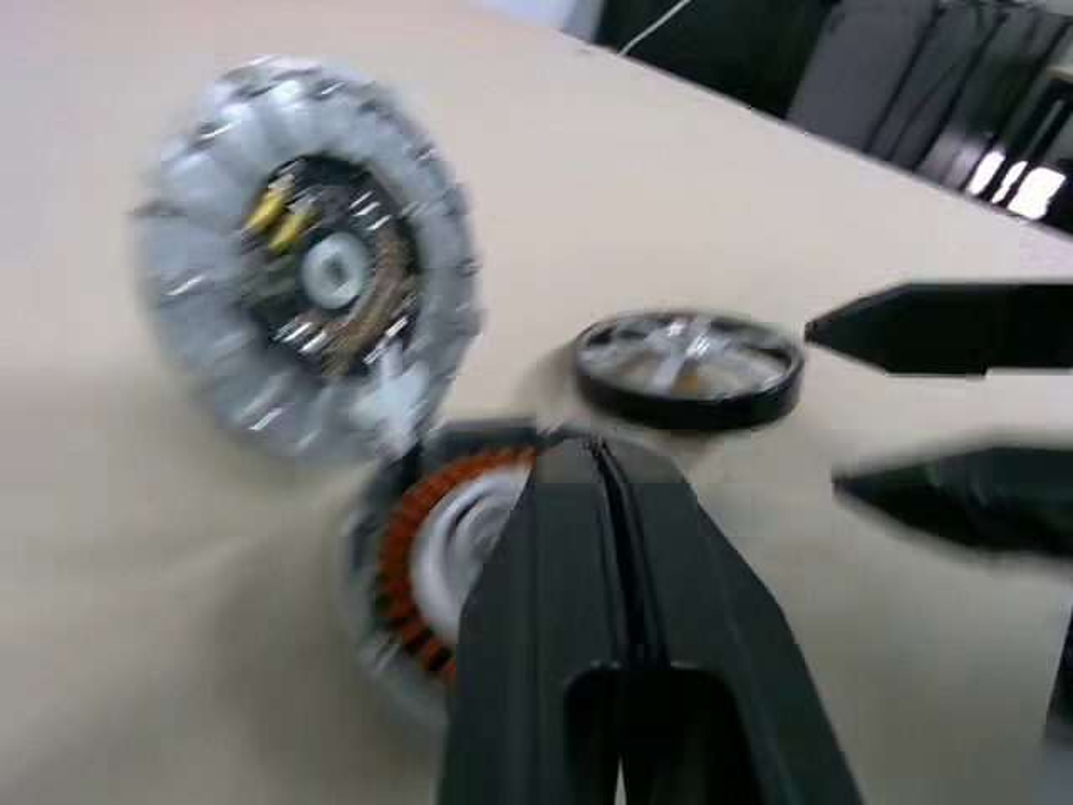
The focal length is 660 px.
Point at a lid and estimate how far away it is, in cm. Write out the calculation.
Pixel: (311, 264)
Opposite edges: (151, 179), (469, 342)
Size in the image = sqrt((469 - 151)^2 + (342 - 179)^2) = 357 px
Real size: about 8.7 cm
Distance = focal length * real size / size in the image = 660 * 8.7 / 357 = 16.1 cm
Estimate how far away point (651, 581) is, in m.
0.06
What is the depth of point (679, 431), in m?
0.22
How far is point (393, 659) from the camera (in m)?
0.14
